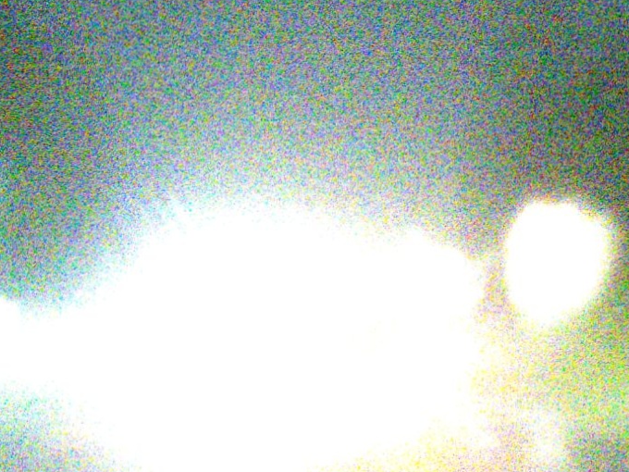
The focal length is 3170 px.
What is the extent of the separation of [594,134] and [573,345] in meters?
3.61

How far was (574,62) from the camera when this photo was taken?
54.5 meters

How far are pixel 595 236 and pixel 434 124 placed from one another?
3.36 meters

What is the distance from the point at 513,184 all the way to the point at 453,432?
30.4m

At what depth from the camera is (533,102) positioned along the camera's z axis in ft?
178

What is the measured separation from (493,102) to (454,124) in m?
0.78

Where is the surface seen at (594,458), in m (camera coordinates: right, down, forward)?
(4.80, 3.79, 54.23)

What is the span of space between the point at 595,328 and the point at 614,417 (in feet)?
5.14

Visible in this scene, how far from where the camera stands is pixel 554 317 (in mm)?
54359

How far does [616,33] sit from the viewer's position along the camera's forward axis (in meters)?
54.2

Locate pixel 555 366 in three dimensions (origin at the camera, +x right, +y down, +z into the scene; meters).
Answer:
(4.13, 2.24, 54.35)

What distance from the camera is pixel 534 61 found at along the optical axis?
179 feet

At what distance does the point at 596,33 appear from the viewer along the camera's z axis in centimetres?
5425

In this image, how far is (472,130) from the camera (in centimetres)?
5439

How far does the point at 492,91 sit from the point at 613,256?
11.5 ft

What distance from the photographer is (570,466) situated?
54.3 m

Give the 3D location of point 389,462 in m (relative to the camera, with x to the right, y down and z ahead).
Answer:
(0.58, 1.72, 24.24)

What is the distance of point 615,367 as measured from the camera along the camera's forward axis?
178 ft
